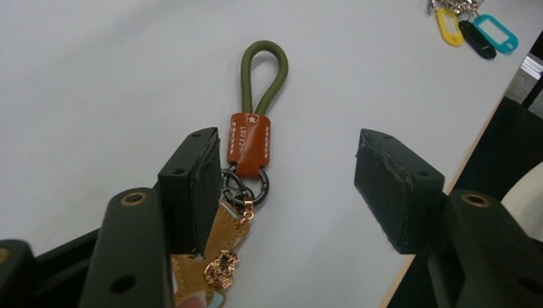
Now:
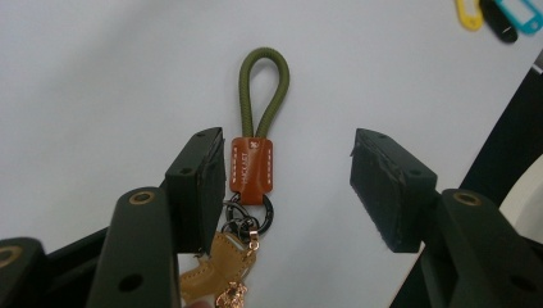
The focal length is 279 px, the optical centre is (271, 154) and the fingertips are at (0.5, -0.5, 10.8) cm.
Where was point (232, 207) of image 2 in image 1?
[228, 176]
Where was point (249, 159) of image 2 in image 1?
[247, 133]
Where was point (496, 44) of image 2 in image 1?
[477, 59]
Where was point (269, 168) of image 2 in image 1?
[266, 144]
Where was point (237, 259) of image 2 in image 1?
[230, 227]
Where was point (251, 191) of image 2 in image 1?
[248, 163]
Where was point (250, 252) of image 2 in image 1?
[243, 219]
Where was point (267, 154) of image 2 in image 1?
[264, 131]
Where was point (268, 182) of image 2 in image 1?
[265, 156]
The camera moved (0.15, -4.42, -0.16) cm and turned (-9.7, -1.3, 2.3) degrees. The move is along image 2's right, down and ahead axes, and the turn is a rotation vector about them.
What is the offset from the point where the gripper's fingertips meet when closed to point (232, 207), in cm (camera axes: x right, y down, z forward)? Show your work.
In image 1: (228, 176)
Lens distortion: small
Corrected for the turn = (228, 176) rotated by (9.7, 1.3, -2.3) degrees = (234, 130)
Shift in y = 130 − 207 = -77 px
Pixels from centre = 130 − 154 = -24 px
Depth = (focal length × move down − pixels from centre × move ahead) ÷ shift = (279 × (-4.42) − (-24) × (-0.16)) ÷ (-77) = (-1233.18 − 3.84) ÷ (-77) = -1237.02 ÷ (-77) = 16.1 cm
Right of the camera = (x − centre x) × depth ÷ focal length = (232 − 271) × 16.1 ÷ 279 = -2.3 cm
Down from the camera = (y − centre y) × depth ÷ focal length = (207 − 154) × 16.1 ÷ 279 = 3.1 cm
From the fingertips = (right, down, depth) − fingertips = (-2.3, 3.1, 16.1) − (0.5, -0.5, 10.8) = (-2.8, 3.6, 5.3) cm
Between the fingers? no
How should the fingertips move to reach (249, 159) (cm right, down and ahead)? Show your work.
In image 1: (247, 133)
Lens distortion: small
Corrected for the turn = (247, 133) rotated by (9.7, 1.3, -2.3) degrees = (251, 85)
Shift in y = 85 − 159 = -74 px
Pixels from centre = 85 − 154 = -69 px
Depth = (focal length × move down − pixels from centre × move ahead) ÷ shift = (279 × (-4.42) − (-69) × (-0.16)) ÷ (-74) = (-1233.18 − 11.04) ÷ (-74) = -1244.22 ÷ (-74) = 16.8 cm
Right of the camera = (x − centre x) × depth ÷ focal length = (249 − 271) × 16.8 ÷ 279 = -1.3 cm
Down from the camera = (y − centre y) × depth ÷ focal length = (159 − 154) × 16.8 ÷ 279 = 0.3 cm
From the fingertips = (right, down, depth) − fingertips = (-1.3, 0.3, 16.8) − (0.5, -0.5, 10.8) = (-1.8, 0.8, 6.0) cm
Between the fingers? no
